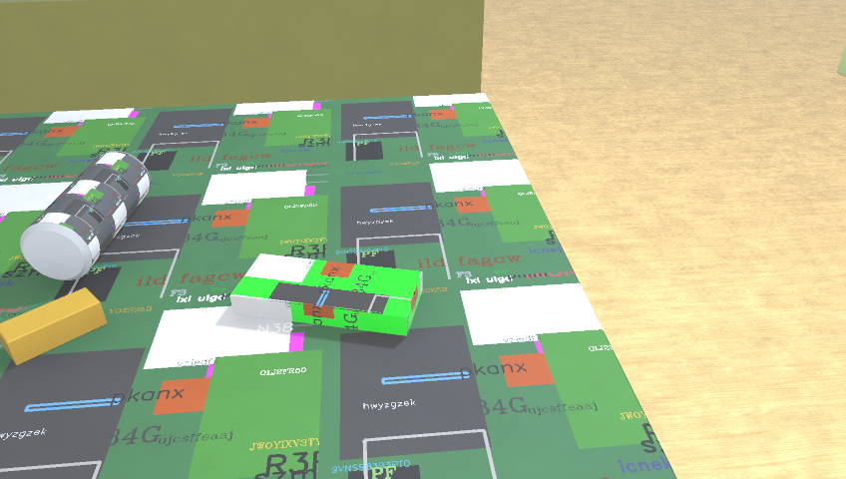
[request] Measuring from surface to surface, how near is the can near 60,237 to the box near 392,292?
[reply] 12 cm.
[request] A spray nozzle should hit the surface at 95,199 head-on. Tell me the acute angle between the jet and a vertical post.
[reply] 37°.
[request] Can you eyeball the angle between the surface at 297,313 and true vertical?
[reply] 0°.
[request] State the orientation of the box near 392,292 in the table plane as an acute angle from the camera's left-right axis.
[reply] 11°.
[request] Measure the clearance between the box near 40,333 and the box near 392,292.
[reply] 9 cm.
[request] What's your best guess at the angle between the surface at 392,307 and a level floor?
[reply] 0°.
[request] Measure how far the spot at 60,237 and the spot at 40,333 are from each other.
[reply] 8 cm.
